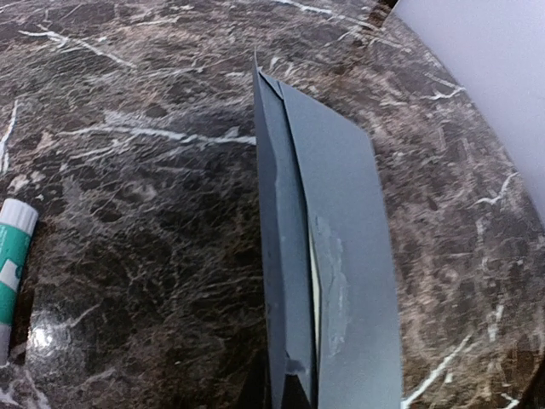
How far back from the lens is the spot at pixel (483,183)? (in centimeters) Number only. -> 29.1
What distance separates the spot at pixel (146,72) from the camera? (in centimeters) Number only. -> 21.1
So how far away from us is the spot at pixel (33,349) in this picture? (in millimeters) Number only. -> 109
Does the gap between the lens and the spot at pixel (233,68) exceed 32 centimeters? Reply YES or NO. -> NO.
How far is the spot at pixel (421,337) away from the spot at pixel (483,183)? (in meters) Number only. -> 0.228
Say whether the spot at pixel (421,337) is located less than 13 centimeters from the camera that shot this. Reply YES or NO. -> NO.
